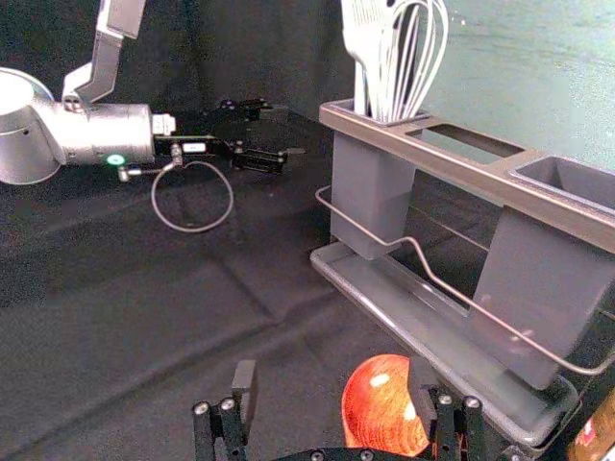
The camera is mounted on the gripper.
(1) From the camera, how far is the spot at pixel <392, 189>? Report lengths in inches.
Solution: 11.7 in.
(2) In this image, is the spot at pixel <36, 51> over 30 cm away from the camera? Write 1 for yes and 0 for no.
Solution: 1
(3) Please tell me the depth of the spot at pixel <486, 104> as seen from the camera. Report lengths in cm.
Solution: 77.0 cm.
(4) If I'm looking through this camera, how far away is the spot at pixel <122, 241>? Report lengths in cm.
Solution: 41.7 cm.
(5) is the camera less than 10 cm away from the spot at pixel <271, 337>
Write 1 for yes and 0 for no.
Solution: 0
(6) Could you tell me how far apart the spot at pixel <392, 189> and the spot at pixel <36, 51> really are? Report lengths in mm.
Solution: 692 mm.
